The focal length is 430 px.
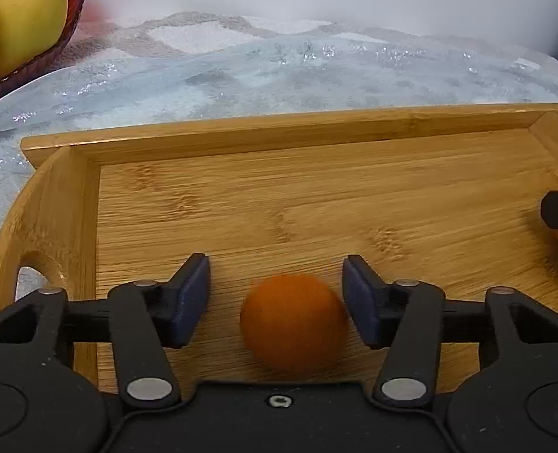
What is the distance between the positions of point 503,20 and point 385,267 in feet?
1.857

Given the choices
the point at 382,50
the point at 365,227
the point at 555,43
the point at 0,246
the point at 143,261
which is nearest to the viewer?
the point at 0,246

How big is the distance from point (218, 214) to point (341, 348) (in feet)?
0.301

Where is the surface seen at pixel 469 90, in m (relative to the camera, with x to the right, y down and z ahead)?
(0.174, -0.118, 0.354)

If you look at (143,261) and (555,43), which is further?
(555,43)

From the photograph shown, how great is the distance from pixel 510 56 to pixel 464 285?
0.456 metres

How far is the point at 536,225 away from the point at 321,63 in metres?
0.229

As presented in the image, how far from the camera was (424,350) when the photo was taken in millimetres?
76

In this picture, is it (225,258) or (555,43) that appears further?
(555,43)

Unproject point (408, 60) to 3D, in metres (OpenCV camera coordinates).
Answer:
(0.127, -0.158, 0.387)

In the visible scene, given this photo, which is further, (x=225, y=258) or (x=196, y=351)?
(x=225, y=258)

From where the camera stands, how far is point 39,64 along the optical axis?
0.962 ft

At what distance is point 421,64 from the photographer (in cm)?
38.3

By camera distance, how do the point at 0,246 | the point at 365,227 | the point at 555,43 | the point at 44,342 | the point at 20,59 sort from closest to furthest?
1. the point at 44,342
2. the point at 0,246
3. the point at 365,227
4. the point at 20,59
5. the point at 555,43

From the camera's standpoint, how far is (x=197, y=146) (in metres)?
0.226

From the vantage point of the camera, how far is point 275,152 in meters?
0.240

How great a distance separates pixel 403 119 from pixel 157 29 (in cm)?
28.5

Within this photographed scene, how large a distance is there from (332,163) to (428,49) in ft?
0.844

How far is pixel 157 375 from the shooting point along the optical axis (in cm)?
6.9

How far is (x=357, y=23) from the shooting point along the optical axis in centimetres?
52.1

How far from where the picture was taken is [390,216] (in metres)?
0.214

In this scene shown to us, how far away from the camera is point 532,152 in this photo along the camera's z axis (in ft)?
0.876

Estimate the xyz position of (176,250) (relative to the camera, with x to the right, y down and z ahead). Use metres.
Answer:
(-0.045, 0.011, 0.188)
